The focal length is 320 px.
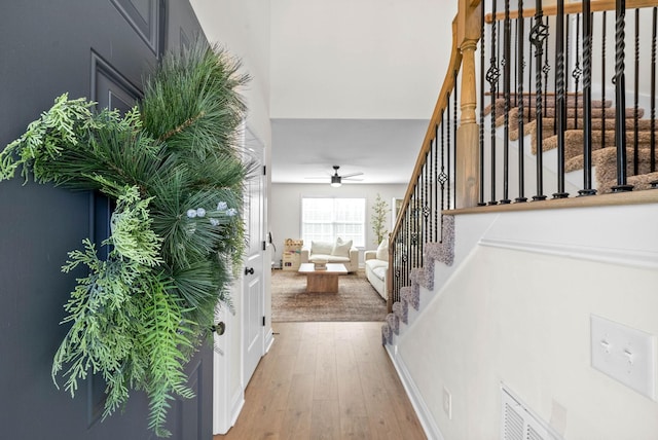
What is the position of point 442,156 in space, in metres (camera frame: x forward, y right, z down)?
(2.13, 0.77, -0.43)

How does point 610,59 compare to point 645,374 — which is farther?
point 610,59

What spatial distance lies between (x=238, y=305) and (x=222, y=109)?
1.74 m

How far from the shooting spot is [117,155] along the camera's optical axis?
44 cm

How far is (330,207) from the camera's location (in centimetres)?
911

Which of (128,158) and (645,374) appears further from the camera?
(645,374)

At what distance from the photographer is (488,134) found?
7.58 ft

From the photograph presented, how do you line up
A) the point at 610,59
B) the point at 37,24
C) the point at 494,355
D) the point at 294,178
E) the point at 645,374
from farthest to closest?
the point at 294,178 → the point at 610,59 → the point at 494,355 → the point at 645,374 → the point at 37,24

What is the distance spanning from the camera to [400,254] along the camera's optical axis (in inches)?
126

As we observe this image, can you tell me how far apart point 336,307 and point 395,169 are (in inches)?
121

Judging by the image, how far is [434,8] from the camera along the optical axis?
129 inches

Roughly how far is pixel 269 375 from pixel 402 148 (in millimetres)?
3428

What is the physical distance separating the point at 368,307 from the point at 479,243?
11.9ft

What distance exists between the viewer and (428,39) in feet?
10.8

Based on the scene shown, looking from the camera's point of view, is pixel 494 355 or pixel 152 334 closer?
pixel 152 334

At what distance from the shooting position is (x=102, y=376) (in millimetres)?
562

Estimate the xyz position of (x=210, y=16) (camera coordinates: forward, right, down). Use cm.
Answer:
(151, -57, -97)

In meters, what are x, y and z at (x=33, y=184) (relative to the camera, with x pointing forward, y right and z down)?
(0.42, -0.39, -0.05)

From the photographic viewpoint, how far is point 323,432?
6.48 feet

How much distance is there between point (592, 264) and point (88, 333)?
3.49ft

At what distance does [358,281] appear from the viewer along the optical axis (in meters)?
6.95

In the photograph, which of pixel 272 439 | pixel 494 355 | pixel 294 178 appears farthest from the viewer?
pixel 294 178

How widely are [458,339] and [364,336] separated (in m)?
2.15
